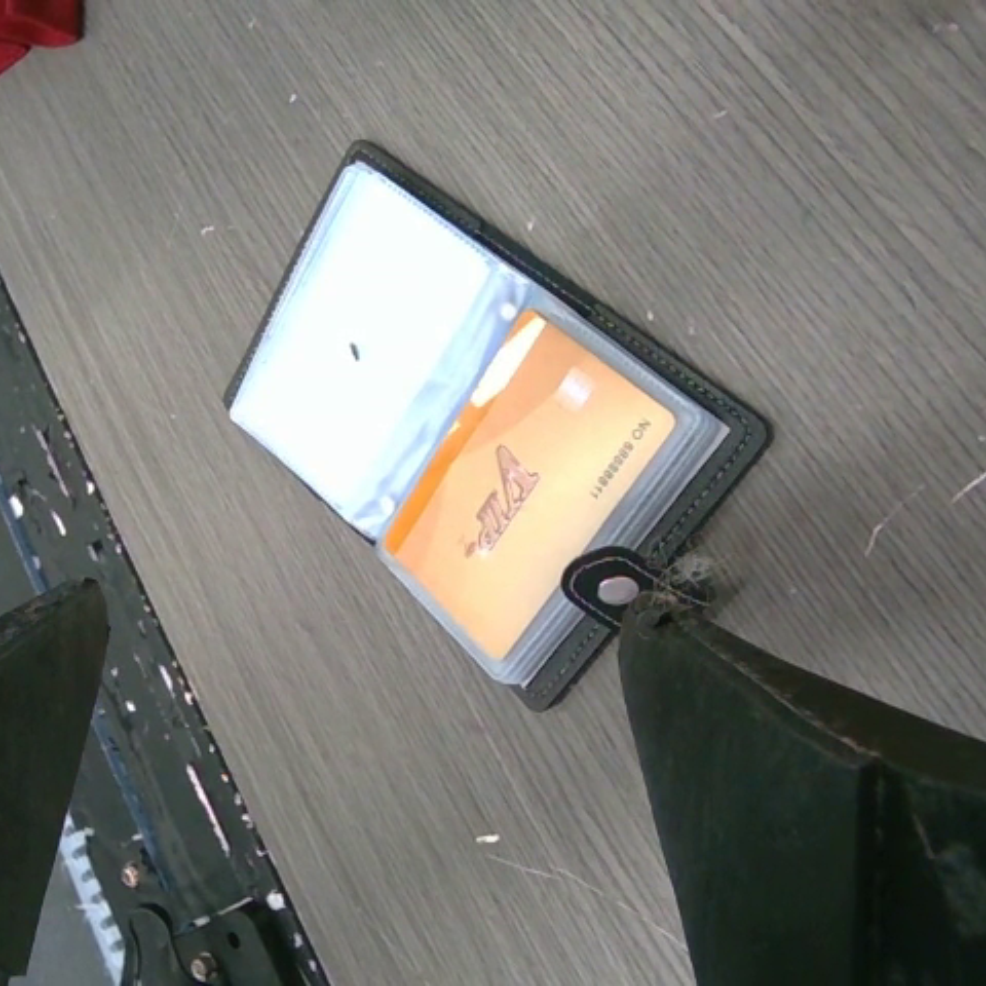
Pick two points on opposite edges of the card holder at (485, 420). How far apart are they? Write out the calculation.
Real size ≈ 9.8 cm
Edge pixels: (376, 549), (569, 281)
Size in the image = √((569 − 376)² + (549 − 281)²) = 330 px
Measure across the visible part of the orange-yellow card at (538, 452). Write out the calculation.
Real size ≈ 8.3 cm
Edge pixels: (434, 595), (603, 364)
Size in the image = √((603 − 434)² + (595 − 364)²) = 286 px
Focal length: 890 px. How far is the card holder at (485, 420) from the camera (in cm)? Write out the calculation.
Depth = focal length × real size / size in the image = 890 × 9.8 / 330 = 26.4 cm
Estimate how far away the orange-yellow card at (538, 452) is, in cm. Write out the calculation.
Depth = focal length × real size / size in the image = 890 × 8.3 / 286 = 25.8 cm
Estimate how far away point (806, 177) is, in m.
0.209
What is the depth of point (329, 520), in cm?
30.5
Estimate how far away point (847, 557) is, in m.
0.211
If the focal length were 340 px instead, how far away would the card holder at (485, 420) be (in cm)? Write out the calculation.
Depth = focal length × real size / size in the image = 340 × 9.8 / 330 = 10.1 cm
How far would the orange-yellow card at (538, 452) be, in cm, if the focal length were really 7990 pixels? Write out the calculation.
Depth = focal length × real size / size in the image = 7990 × 8.3 / 286 = 231.9 cm
